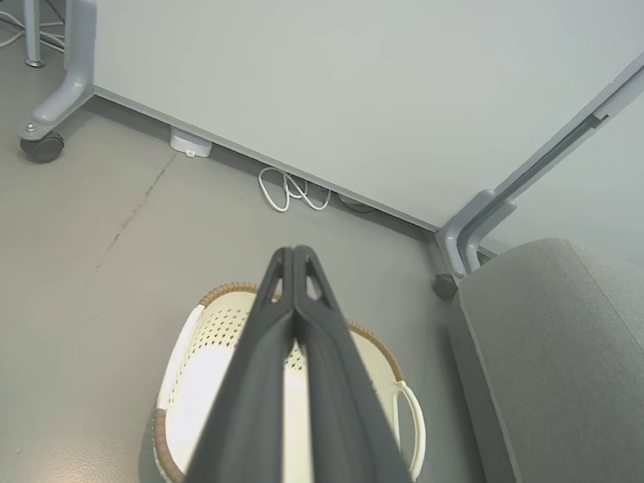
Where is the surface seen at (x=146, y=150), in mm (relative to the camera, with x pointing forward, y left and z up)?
(721, 390, 201)

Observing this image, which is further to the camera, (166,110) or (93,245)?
(166,110)

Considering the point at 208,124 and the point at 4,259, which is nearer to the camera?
the point at 4,259

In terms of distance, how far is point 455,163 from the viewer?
81.2 centimetres

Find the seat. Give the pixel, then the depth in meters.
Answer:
(586, 361), 0.472 meters

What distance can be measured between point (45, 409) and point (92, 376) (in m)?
0.058

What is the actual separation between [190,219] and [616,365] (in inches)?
27.97

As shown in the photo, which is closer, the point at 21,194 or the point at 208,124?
the point at 21,194

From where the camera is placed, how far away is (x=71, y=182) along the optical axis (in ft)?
1.904

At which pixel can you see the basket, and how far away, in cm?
(393, 364), 47.1 cm

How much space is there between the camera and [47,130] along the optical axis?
21.62 inches

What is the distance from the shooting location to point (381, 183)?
851 mm

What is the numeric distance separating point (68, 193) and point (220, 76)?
36.1 cm

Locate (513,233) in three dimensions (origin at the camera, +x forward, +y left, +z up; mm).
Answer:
(985, -547, 22)

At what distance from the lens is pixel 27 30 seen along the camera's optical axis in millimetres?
678

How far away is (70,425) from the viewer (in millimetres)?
378

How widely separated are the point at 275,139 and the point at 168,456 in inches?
24.94

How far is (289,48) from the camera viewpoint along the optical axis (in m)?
0.621

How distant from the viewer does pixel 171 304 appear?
532mm
